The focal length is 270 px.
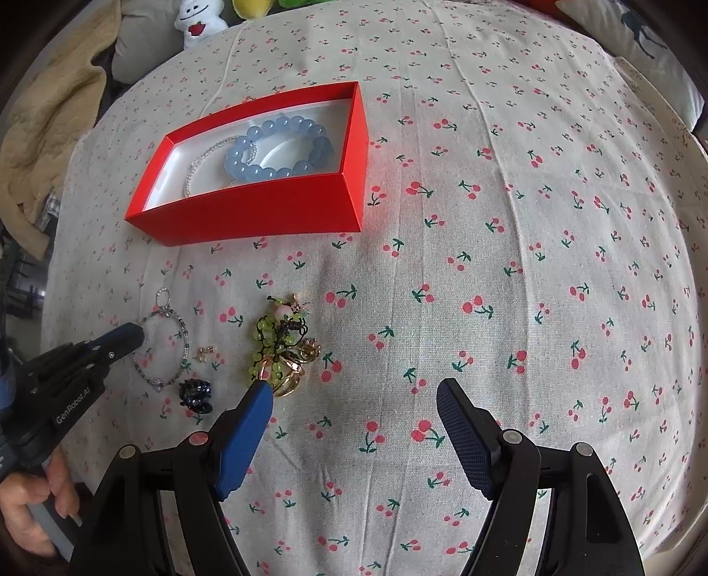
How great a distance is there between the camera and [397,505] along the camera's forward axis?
12.0cm

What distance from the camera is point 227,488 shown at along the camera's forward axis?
0.061 metres

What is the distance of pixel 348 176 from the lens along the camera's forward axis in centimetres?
12.4

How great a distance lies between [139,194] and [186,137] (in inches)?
2.59

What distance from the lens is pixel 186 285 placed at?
0.596 feet

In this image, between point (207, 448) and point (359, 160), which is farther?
point (359, 160)

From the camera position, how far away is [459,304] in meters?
0.144

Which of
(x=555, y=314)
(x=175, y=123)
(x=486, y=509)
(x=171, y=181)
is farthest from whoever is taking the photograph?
(x=175, y=123)

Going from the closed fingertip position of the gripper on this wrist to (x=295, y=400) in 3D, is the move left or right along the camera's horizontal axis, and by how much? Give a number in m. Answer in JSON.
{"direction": "left", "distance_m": 0.036}

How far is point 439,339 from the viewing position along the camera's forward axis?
144 mm

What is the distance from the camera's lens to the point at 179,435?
6.00 inches

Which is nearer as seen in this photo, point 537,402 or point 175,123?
point 537,402

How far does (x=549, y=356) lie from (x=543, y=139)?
0.593 feet

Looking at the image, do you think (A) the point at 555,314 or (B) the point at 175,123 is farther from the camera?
(B) the point at 175,123

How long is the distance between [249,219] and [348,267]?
0.070 m

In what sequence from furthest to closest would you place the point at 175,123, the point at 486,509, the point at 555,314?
1. the point at 175,123
2. the point at 555,314
3. the point at 486,509

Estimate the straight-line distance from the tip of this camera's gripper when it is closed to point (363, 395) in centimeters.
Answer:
1.6

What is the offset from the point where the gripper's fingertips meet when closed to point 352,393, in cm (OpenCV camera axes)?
(-0.3, 0.8, 1.5)

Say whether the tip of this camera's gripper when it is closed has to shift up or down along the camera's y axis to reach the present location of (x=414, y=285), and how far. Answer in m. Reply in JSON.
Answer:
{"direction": "up", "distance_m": 0.051}

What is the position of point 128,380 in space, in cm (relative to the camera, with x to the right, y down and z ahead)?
(-19.8, 6.0, 17.0)

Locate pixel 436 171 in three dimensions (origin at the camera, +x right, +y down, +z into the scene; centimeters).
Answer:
(5.6, -9.7, 16.6)

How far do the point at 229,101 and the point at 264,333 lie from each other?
0.890 feet

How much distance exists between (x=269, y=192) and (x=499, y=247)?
137 millimetres

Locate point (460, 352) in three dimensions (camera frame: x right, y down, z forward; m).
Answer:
(0.057, 0.022, 0.140)

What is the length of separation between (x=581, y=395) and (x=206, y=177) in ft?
0.962

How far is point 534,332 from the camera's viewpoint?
135mm

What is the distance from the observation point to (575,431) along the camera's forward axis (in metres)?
0.114
